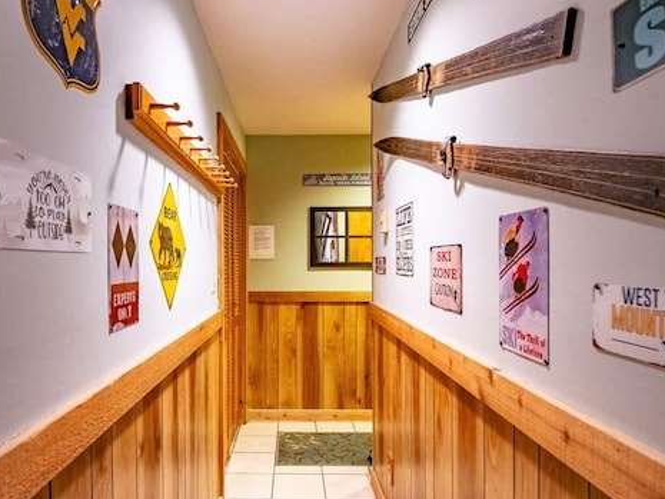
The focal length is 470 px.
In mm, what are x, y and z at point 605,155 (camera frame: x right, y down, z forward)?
(429, -148, 740)

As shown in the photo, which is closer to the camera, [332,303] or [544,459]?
[544,459]

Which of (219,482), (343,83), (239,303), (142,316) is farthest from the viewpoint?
(239,303)

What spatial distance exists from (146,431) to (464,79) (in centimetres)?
131

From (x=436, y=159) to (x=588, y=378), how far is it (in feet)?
2.93

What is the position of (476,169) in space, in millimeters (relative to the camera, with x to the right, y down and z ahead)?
(372, -206, 1208)

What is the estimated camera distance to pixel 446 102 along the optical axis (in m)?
1.46

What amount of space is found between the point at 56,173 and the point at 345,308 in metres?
3.23

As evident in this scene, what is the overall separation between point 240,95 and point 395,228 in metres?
1.52

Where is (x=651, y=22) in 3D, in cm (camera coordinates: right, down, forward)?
(44, -32, 66)

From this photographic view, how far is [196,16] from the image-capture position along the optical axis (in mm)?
2006

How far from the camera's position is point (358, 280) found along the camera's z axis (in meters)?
3.94

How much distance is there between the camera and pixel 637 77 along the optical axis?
0.69 meters

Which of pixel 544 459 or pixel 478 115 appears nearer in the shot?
pixel 544 459

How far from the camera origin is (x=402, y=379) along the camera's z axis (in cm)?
207

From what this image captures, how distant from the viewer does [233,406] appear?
348 centimetres

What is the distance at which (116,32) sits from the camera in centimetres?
109

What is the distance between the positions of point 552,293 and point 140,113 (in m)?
1.02

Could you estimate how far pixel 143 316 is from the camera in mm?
1234

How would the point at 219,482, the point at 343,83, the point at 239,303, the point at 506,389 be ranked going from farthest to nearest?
the point at 239,303 > the point at 343,83 > the point at 219,482 > the point at 506,389

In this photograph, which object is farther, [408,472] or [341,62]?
[341,62]

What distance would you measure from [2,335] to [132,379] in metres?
0.46

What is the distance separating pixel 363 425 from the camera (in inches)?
148
